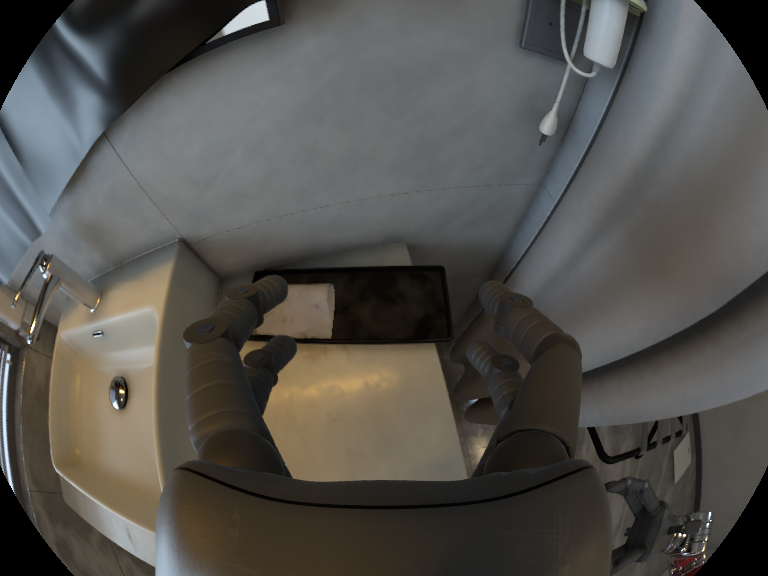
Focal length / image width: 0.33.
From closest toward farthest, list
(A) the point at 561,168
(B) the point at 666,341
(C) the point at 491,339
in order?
(B) the point at 666,341 < (A) the point at 561,168 < (C) the point at 491,339

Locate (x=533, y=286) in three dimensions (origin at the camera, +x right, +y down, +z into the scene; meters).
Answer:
(0.280, -0.003, 0.422)

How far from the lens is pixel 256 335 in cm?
35.8

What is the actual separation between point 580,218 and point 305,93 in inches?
14.36

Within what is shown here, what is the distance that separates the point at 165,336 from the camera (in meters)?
0.239

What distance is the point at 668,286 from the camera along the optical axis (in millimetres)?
132

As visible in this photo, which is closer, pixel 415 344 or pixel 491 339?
pixel 415 344

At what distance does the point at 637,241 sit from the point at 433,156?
0.295 m

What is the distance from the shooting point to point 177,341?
0.859 ft

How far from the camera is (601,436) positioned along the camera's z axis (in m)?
0.847

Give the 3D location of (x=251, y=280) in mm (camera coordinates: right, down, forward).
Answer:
(-235, -13, 410)

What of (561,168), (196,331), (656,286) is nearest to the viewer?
(196,331)

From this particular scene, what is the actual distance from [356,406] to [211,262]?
336 mm

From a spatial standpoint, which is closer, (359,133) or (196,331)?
(196,331)

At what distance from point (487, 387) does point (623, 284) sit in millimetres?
262

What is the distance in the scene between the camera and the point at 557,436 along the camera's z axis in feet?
0.123

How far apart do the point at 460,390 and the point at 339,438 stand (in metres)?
0.720

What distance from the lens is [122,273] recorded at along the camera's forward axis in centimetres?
27.7

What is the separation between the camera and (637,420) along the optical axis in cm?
17.8

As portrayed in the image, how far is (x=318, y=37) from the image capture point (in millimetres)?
141

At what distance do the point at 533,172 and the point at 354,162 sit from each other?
28.3 centimetres

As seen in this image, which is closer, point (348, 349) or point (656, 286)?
point (656, 286)

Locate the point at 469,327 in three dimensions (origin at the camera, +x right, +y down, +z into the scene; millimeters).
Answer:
(312, 144, 888)
